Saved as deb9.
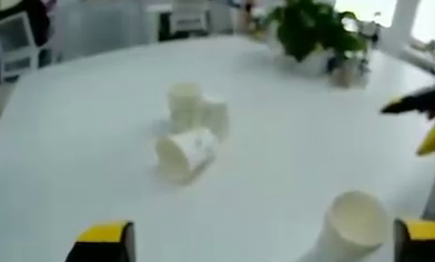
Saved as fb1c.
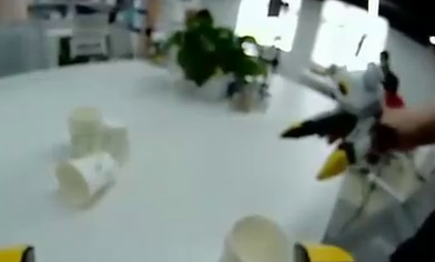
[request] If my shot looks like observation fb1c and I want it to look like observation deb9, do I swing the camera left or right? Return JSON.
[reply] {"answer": "left"}
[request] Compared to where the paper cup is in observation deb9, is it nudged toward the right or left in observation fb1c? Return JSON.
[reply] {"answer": "left"}
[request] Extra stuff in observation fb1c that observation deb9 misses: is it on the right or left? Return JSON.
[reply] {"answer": "right"}
